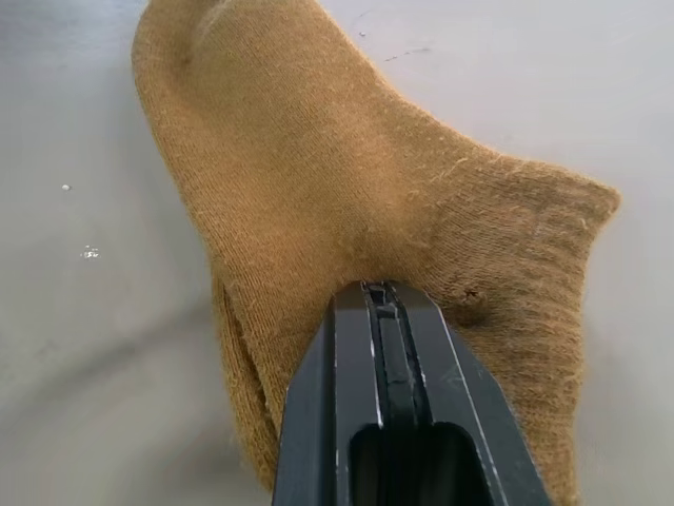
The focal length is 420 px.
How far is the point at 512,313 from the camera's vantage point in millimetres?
86

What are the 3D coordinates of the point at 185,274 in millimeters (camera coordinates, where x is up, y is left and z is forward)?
(-6, 39, 110)

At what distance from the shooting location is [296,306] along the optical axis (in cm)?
9.1

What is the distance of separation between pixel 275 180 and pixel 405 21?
111mm

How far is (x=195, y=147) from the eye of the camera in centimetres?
11.5

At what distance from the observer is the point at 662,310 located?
10.3 centimetres

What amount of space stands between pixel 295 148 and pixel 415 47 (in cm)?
8.6

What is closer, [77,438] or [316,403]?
[316,403]

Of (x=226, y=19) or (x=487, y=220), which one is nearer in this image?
(x=487, y=220)

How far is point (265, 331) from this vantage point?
87 millimetres

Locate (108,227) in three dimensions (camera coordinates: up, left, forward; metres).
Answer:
(0.008, 0.066, 0.123)

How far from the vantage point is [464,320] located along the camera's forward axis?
9.2cm

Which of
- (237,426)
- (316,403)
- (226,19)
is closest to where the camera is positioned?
(316,403)

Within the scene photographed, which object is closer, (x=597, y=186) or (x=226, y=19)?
(x=597, y=186)

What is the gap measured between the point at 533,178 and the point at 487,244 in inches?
0.72

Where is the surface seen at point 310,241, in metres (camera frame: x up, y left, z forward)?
(0.003, 0.005, 0.101)

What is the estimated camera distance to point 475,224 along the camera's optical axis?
9.7 centimetres

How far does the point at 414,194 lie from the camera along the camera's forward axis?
0.104 metres

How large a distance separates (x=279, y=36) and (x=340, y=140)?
42 mm

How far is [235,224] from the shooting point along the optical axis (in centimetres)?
10.0

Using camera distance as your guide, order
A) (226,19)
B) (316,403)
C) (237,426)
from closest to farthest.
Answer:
(316,403) < (237,426) < (226,19)

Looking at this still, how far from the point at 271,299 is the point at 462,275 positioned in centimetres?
4.3

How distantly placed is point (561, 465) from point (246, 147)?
10.4 centimetres
